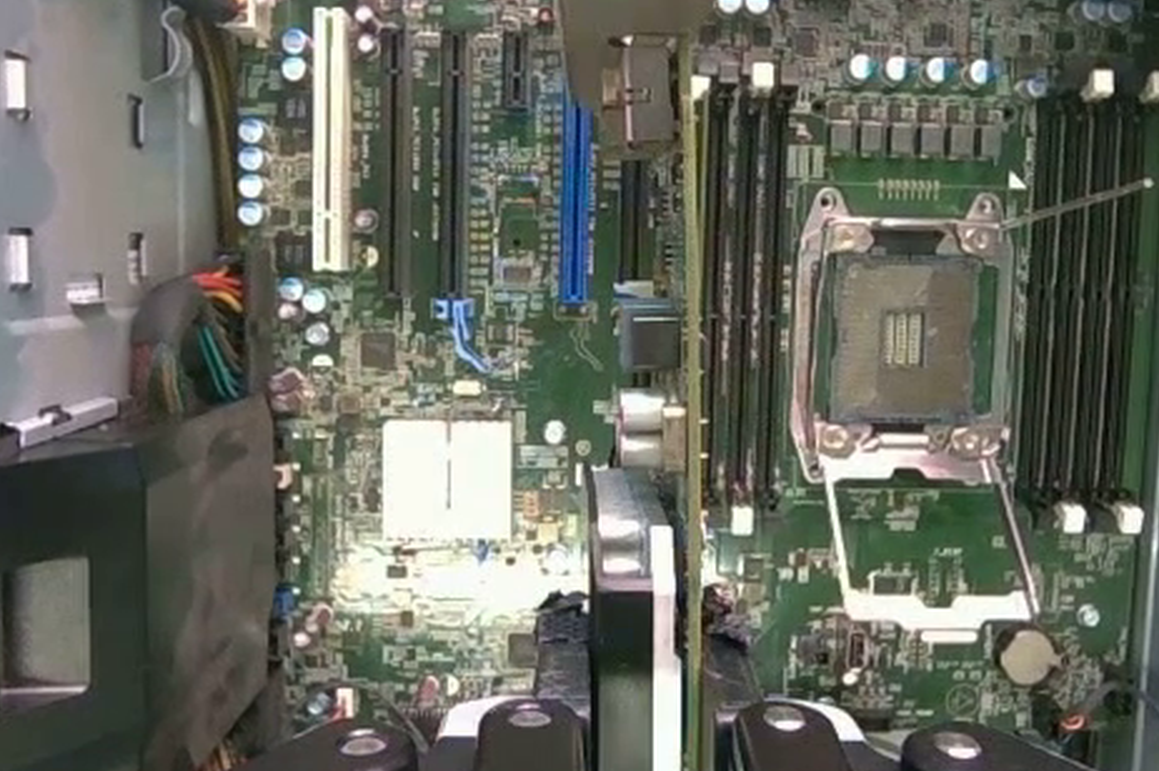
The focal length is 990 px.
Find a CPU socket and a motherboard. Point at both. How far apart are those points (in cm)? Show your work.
CPU socket: pixel (902, 301), depth ≈ 34.3 cm
Motherboard: pixel (919, 78), depth ≈ 33.8 cm
Offset across the image ≈ 7.7 cm
Depth offset = 34.3 − 33.8 = 0.5 cm
Straight-line distance = √(offset across the image² + depth offset²) = √(7.7² + 0.5²) = 7.7 cm
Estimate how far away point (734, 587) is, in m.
0.351
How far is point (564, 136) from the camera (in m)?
0.335
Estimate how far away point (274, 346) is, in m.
0.336
